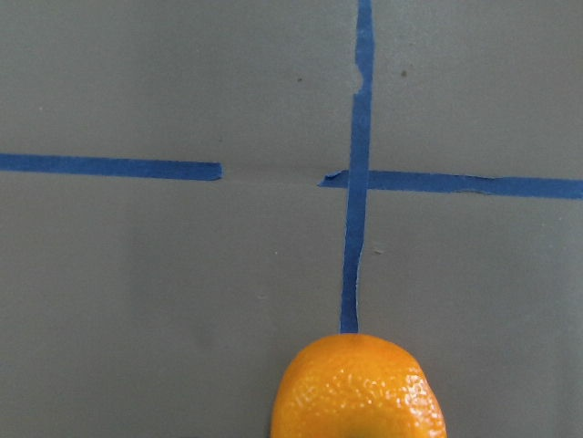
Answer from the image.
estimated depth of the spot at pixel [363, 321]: 21.5 centimeters
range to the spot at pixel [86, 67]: 23.6 centimeters
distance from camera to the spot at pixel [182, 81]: 23.1 centimeters
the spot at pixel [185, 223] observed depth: 22.5 centimeters
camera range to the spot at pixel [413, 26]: 22.6 centimeters
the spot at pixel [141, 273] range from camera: 22.5 centimeters
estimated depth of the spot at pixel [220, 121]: 22.8 centimeters
